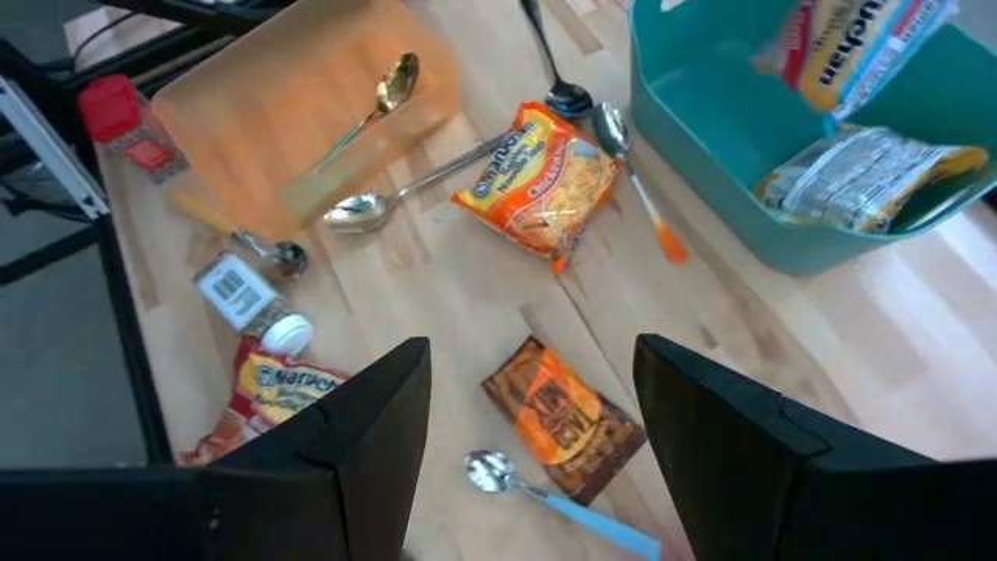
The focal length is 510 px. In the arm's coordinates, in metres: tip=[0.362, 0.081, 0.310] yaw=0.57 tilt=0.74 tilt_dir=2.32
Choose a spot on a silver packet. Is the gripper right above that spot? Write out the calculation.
Silver packet: pixel (865, 172)
Going straight down, the gripper lands at: (573, 443)
Offset right in the picture ≈ 0.231 m
Offset up in the picture ≈ 0.189 m
Picture right, in the arm's axes = (cos(yaw), sin(yaw)) = (cos(0.57), sin(0.57)) = (0.842, 0.540)
Picture up, in the arm's axes = (-sin(yaw), cos(yaw)) = (-0.540, 0.842)
Move = offset right × picture right + offset up × picture up = 0.231 × (0.842, 0.540) + 0.189 × (-0.540, 0.842) = (0.092, 0.284) m
Target = tip + move = (0.362, 0.081) + (0.092, 0.284) = (0.454, 0.365) m
Length of the move = √(0.092² + 0.284²) = 0.299 m
Lined up (within 0.02 m)? 0.299 ≥ 0.02, so no
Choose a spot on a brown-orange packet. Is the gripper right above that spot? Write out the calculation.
Brown-orange packet: pixel (563, 409)
Going straight down, the gripper lands at: (573, 443)
Offset right in the picture ≈ -0.006 m
Offset up in the picture ≈ 0.025 m
Picture right, in the arm's axes = (cos(yaw), sin(yaw)) = (cos(0.57), sin(0.57)) = (0.842, 0.540)
Picture up, in the arm's axes = (-sin(yaw), cos(yaw)) = (-0.540, 0.842)
Move = offset right × picture right + offset up × picture up = -0.006 × (0.842, 0.540) + 0.025 × (-0.540, 0.842) = (-0.019, 0.018) m
Target = tip + move = (0.362, 0.081) + (-0.019, 0.018) = (0.343, 0.099) m
Length of the move = √((-0.019)² + 0.018²) = 0.026 m
Lined up (within 0.02 m)? 0.026 ≥ 0.02, so no
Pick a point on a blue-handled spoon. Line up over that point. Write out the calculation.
Blue-handled spoon: pixel (536, 486)
Going straight down, the gripper lands at: (573, 443)
Offset right in the picture ≈ -0.030 m
Offset up in the picture ≈ -0.032 m
Picture right, in the arm's axes = (cos(yaw), sin(yaw)) = (cos(0.57), sin(0.57)) = (0.842, 0.540)
Picture up, in the arm's axes = (-sin(yaw), cos(yaw)) = (-0.540, 0.842)
Move = offset right × picture right + offset up × picture up = -0.030 × (0.842, 0.540) + (-0.032) × (-0.540, 0.842) = (-0.008, -0.043) m
Target = tip + move = (0.362, 0.081) + (-0.008, -0.043) = (0.354, 0.038) m
Length of the move = √((-0.008)² + (-0.043)²) = 0.044 m
Lined up before the move (within 0.02 m)? 0.044 ≥ 0.02, so no
